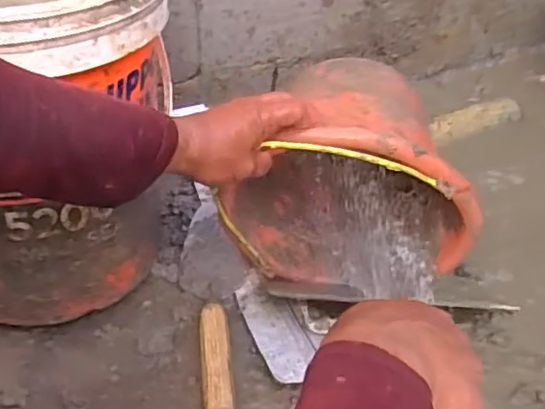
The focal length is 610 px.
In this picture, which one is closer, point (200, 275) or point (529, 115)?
point (200, 275)

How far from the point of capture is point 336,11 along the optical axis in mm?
1018

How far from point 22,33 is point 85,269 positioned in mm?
284

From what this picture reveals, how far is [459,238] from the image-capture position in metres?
0.693

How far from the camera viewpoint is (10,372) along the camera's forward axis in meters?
0.683

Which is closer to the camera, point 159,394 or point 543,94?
point 159,394

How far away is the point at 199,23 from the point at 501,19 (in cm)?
66.5

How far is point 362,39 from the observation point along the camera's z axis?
1.080 metres

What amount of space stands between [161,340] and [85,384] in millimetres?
96

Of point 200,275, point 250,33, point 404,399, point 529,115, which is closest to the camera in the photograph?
point 404,399

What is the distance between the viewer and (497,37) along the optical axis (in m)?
1.255

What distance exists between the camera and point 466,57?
4.048 feet

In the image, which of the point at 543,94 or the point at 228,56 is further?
the point at 543,94

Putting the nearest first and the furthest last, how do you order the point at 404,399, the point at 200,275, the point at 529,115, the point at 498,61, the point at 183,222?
1. the point at 404,399
2. the point at 200,275
3. the point at 183,222
4. the point at 529,115
5. the point at 498,61

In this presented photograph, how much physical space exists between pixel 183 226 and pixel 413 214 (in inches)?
12.74

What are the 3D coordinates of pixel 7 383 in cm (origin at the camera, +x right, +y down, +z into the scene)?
(-29.6, 20.0, 67.3)

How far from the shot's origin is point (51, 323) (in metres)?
0.698

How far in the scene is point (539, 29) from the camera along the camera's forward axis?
4.209ft

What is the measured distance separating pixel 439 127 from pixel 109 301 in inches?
25.31

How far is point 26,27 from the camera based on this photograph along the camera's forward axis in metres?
0.479

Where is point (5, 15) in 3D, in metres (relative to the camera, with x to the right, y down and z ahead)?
(-0.208, -0.146, 0.468)

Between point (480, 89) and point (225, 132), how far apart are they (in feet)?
2.600

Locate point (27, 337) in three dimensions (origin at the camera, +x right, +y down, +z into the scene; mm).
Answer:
(-292, 158, 718)
